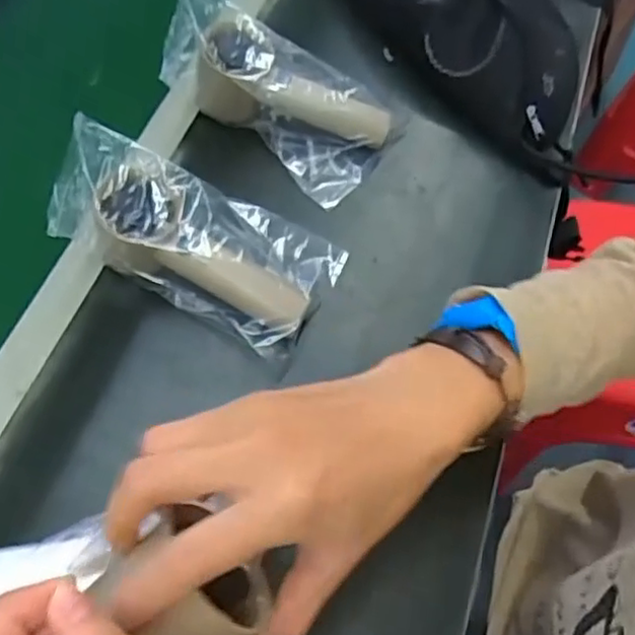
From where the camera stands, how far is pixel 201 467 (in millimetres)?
242

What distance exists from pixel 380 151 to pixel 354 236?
3.73 inches

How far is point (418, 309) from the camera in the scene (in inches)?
19.88

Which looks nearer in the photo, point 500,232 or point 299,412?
point 299,412

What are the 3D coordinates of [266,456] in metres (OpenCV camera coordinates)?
(-0.019, 0.051, 0.246)

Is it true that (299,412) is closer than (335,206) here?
Yes

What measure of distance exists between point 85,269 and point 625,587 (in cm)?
37.5

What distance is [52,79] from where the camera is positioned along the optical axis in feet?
2.853

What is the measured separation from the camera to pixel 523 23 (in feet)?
1.882

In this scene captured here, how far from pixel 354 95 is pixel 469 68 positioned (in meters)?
0.107

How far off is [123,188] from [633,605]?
369mm

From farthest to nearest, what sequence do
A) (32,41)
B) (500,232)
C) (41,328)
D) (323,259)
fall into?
(32,41)
(500,232)
(323,259)
(41,328)

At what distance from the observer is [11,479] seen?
1.347 ft

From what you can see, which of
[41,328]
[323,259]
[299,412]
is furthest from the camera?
[323,259]

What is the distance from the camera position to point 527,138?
559mm

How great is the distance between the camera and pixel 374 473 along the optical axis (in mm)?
263

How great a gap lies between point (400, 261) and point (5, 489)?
1.026 feet

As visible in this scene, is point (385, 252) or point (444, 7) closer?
point (385, 252)

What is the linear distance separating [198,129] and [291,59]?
0.306 feet

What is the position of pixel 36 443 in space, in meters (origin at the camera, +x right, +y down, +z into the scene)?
(-0.177, 0.079, 0.421)

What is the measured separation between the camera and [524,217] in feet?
1.838

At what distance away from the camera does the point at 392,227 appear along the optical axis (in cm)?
52.1

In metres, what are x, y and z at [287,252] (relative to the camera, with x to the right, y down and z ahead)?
(-0.022, -0.048, 0.492)
